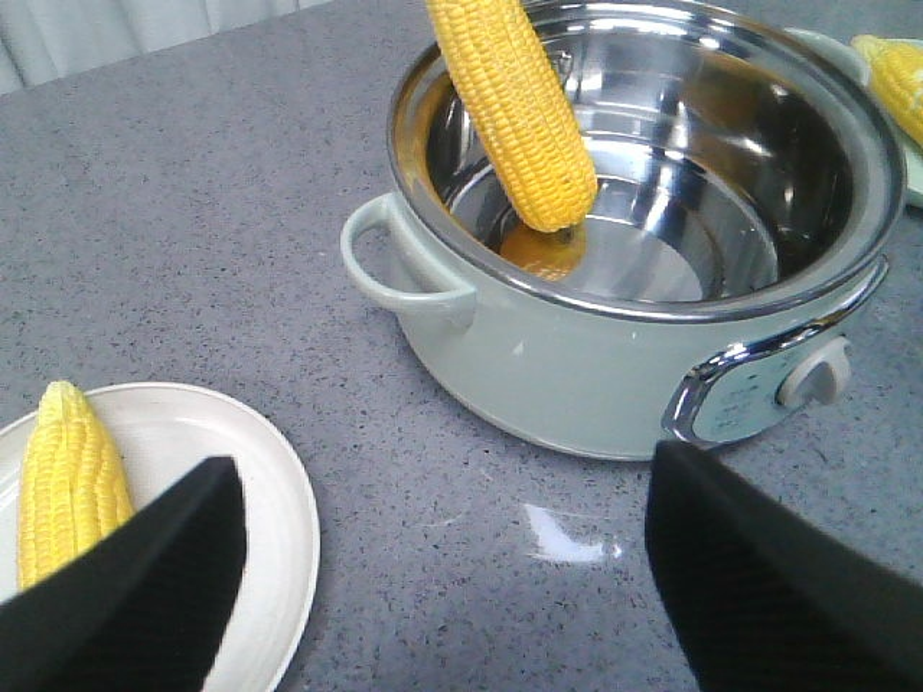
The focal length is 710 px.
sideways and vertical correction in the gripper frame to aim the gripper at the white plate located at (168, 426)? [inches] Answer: left: 5.7 in, down: 4.9 in
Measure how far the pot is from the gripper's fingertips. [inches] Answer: approximately 13.7 in
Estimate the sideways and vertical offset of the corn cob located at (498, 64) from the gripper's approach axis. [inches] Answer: right: 1.1 in, up: 2.2 in
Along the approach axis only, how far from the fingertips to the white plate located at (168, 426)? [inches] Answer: approximately 9.2 in
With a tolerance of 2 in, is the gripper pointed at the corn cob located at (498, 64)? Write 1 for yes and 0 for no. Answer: 0
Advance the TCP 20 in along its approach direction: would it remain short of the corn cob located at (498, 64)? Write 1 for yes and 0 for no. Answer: 0
